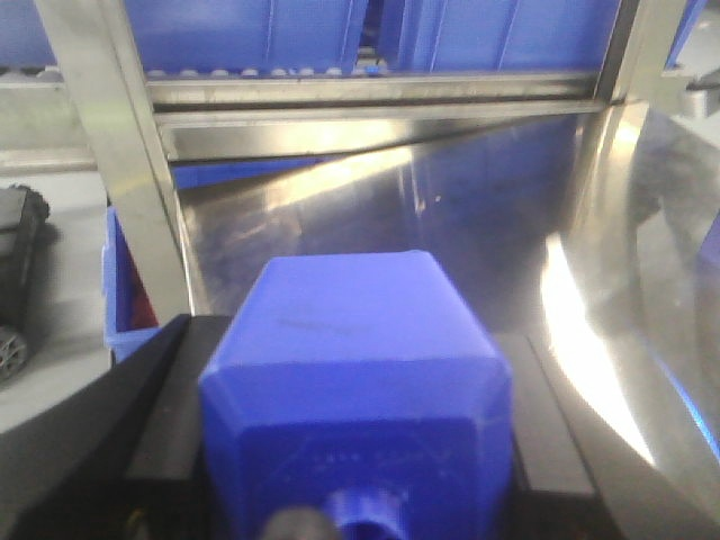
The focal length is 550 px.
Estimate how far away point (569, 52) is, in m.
0.74
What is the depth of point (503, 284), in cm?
47.8
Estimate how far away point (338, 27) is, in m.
0.67
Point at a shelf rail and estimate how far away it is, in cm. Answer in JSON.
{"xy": [371, 95], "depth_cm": 65.1}
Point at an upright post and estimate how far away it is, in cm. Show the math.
Position in the image: (107, 168)
Edges: (97, 163), (160, 140)
Apparent size = √((160 − 97)² + (163 − 140)²) = 67 px
Real size ≈ 6.1 cm
Depth = focal length × real size ÷ apparent size = 550 × 6.1 ÷ 67 = 50.1 cm
